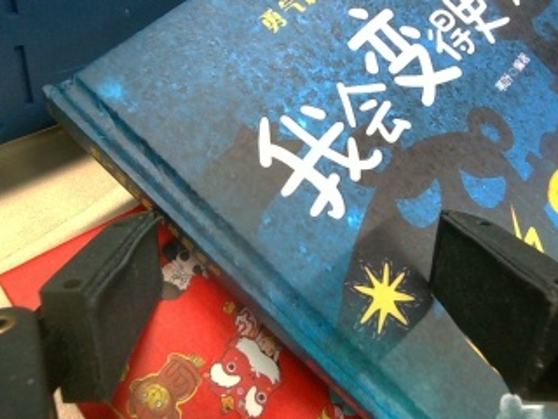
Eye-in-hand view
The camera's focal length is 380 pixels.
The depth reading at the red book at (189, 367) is 94 mm.
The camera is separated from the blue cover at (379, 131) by 103 mm.
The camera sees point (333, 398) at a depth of 101 mm.
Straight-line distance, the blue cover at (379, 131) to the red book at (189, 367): 79 mm.
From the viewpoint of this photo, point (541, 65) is 143 mm away.
